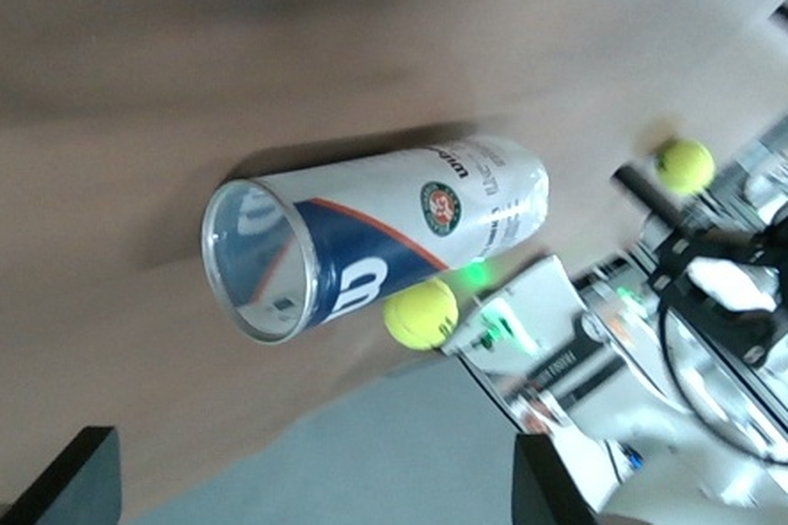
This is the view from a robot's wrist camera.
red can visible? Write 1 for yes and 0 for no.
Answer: 0
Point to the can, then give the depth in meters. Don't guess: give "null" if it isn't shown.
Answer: (371, 233), 0.31 m
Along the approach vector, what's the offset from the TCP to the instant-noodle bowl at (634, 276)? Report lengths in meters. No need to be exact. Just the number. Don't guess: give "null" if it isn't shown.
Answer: null
